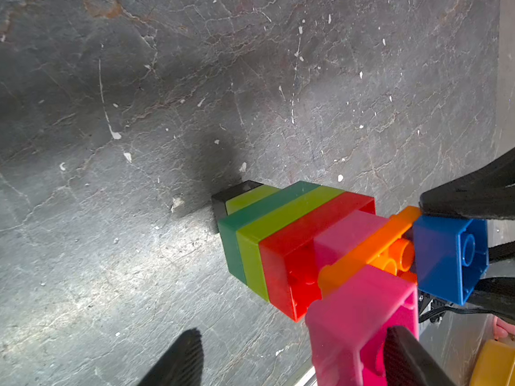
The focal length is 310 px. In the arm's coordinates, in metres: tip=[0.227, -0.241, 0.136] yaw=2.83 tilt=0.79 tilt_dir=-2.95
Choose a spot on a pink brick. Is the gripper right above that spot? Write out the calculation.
Pink brick: pixel (358, 354)
Going straight down, the gripper lands at: (293, 349)
Offset right in the image ≈ 0.005 m
Offset up in the image ≈ 0.007 m
Image right, in the arm's axes = (cos(yaw), sin(yaw)) = (cos(2.83), sin(2.83)) = (-0.952, 0.307)
Image up, in the arm's axes = (-sin(yaw), cos(yaw)) = (-0.307, -0.952)
Move = offset right × image right + offset up × image up = 0.005 × (-0.952, 0.307) + 0.007 × (-0.307, -0.952) = (-0.007, -0.005) m
New position = tip + move = (0.227, -0.241) + (-0.007, -0.005) = (0.220, -0.246) m
Length of the move = √((-0.007)² + (-0.005)²) = 0.009 m
Lined up (within 0.02 m)? 0.009 < 0.02, so yes
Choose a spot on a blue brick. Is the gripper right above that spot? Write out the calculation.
Blue brick: pixel (448, 259)
Going straight down, the gripper lands at: (293, 349)
Offset right in the image ≈ 0.064 m
Offset up in the image ≈ 0.016 m
Image right, in the arm's axes = (cos(yaw), sin(yaw)) = (cos(2.83), sin(2.83)) = (-0.952, 0.307)
Image up, in the arm's axes = (-sin(yaw), cos(yaw)) = (-0.307, -0.952)
Move = offset right × image right + offset up × image up = 0.064 × (-0.952, 0.307) + 0.016 × (-0.307, -0.952) = (-0.066, 0.004) m
New position = tip + move = (0.227, -0.241) + (-0.066, 0.004) = (0.161, -0.237) m
Length of the move = √((-0.066)² + 0.004²) = 0.066 m
Lined up (within 0.02 m)? 0.066 ≥ 0.02, so no
